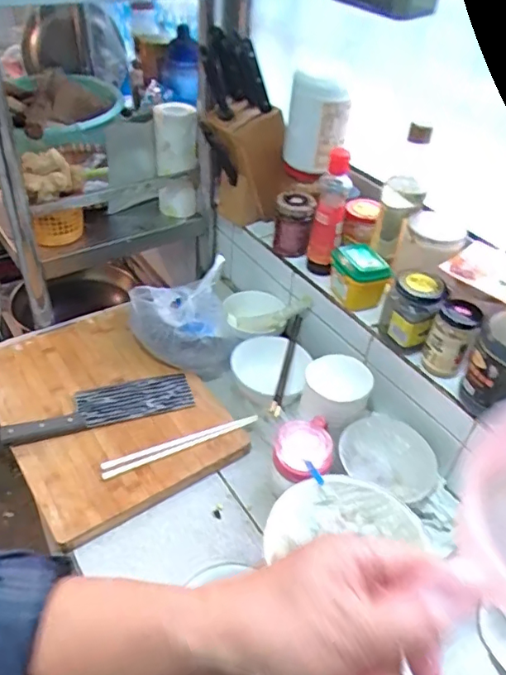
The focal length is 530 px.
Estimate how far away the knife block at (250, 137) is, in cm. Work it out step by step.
Edges: (219, 26), (259, 221)
Actual size ≈ 34.3 cm
Size in pixels = √((259 − 219)² + (221 − 26)²) = 199 px
Depth = focal length × actual size / size in pixels = 530 × 34.3 / 199 = 91.4 cm
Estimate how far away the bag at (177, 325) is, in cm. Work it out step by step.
Edges: (217, 255), (216, 376)
Actual size ≈ 20.3 cm
Size in pixels = √((217 − 216)² + (376 − 255)²) = 121 px
Depth = focal length × actual size / size in pixels = 530 × 20.3 / 121 = 88.9 cm
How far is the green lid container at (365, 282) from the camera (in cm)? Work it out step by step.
Edges: (361, 243), (361, 311)
Actual size ≈ 10.7 cm
Size in pixels = 311 − 243 = 68 px
Depth = focal length × actual size / size in pixels = 530 × 10.7 / 68 = 83.4 cm
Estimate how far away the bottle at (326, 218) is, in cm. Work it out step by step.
Edges: (343, 147), (315, 273)
Actual size ≈ 20.8 cm
Size in pixels = √((343 − 315)² + (273 − 147)²) = 129 px
Depth = focal length × actual size / size in pixels = 530 × 20.8 / 129 = 85.5 cm
